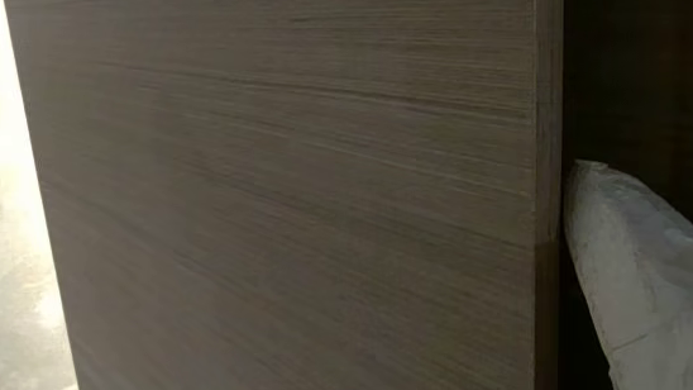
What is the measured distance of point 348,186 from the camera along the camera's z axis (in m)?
0.141

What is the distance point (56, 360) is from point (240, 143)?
0.386 metres

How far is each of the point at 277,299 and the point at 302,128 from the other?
0.125 feet

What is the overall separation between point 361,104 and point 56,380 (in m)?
0.426

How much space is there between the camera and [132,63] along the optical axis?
19.0cm

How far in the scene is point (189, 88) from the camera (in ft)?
0.560

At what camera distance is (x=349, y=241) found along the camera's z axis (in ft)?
0.472

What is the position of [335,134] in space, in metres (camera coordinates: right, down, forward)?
(-0.003, -0.010, 0.141)

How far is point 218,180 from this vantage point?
0.564 feet

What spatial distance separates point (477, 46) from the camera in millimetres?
116

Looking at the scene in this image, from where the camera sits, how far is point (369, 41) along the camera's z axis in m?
0.130

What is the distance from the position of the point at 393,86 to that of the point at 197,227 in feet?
0.238

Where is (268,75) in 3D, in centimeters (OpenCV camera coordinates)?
(-1.5, -2.2, 15.0)

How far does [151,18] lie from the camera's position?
0.581 ft

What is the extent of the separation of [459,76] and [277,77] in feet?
0.132

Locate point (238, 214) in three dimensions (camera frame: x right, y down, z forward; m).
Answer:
(-0.023, 0.004, 0.169)

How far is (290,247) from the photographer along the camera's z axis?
15.7cm
